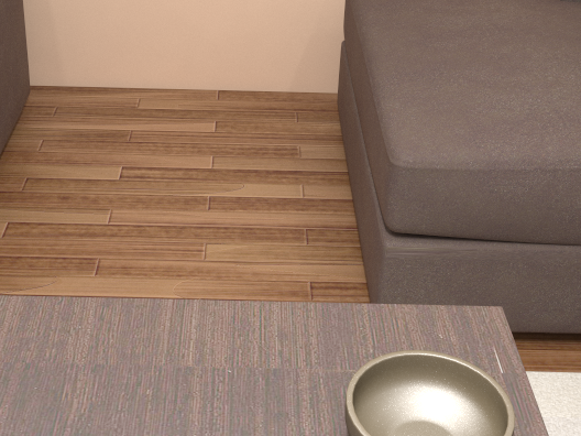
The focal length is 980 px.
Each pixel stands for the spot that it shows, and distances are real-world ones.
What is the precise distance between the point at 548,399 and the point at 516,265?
31 centimetres

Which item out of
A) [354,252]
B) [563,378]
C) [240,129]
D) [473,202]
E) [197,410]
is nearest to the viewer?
[197,410]

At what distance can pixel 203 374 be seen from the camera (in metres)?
1.45

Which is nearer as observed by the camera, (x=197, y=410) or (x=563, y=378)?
(x=197, y=410)

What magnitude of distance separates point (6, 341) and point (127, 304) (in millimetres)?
199

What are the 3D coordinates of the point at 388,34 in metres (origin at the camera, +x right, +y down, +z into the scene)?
(0.27, -0.50, 2.66)

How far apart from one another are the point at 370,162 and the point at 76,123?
50.8 inches

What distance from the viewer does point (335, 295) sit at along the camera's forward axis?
258 centimetres

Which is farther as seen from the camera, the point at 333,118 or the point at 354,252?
the point at 333,118

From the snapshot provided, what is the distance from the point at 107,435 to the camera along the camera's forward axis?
134cm

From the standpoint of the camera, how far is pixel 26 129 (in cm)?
329

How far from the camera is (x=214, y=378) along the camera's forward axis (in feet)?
4.75

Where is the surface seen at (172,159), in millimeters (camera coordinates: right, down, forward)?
(-385, -192, 3160)

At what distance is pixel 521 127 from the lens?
2209 millimetres

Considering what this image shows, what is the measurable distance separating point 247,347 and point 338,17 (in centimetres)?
220

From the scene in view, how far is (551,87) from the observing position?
92.2 inches

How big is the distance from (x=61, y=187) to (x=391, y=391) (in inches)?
71.7

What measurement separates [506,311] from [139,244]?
1.02m

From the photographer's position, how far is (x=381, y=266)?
2289mm

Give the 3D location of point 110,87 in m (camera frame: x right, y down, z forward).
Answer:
(-0.67, -0.49, 3.61)

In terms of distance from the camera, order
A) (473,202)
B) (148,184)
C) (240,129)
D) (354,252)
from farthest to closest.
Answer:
(240,129), (148,184), (354,252), (473,202)

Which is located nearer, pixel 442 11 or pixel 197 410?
pixel 197 410

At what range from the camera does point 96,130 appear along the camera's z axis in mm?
3310
